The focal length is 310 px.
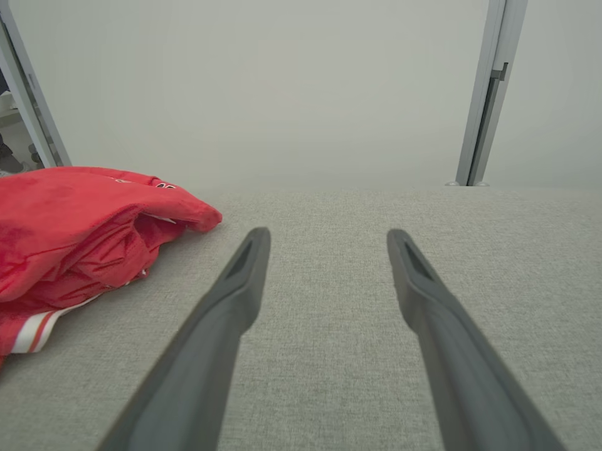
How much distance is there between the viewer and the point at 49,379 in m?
0.220

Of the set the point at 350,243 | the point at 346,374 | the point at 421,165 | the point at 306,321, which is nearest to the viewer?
the point at 346,374

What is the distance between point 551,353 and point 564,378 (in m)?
0.016

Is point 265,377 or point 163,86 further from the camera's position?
point 163,86

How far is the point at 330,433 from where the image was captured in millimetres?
170

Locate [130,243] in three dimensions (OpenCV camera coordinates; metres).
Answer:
(-0.139, 0.014, 0.268)

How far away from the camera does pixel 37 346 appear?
230 millimetres

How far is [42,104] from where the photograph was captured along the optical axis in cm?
77.8

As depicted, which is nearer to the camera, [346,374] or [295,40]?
[346,374]

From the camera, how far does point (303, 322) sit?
0.231 meters

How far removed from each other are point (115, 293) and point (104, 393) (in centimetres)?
9.7

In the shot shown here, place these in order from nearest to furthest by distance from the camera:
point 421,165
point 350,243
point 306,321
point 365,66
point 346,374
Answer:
1. point 346,374
2. point 306,321
3. point 350,243
4. point 365,66
5. point 421,165

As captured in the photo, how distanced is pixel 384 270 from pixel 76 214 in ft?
0.786

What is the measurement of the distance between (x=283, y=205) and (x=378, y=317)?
0.212 metres

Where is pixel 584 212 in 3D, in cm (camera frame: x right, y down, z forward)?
(32.5, -1.5, 31.3)

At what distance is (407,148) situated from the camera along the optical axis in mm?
672

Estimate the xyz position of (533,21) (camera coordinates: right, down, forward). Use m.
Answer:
(0.430, -0.382, 0.504)

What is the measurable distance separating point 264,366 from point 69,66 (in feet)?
2.735

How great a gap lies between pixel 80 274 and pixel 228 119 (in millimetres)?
538

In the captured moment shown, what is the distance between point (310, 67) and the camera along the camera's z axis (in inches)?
24.56

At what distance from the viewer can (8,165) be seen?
53.33 inches

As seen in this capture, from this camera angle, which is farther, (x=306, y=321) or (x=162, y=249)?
(x=162, y=249)

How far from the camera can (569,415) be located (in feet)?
0.508
